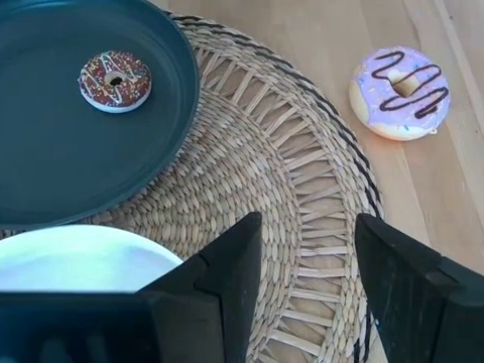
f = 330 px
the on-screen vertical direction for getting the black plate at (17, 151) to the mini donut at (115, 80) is up
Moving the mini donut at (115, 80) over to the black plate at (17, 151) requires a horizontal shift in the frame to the left.
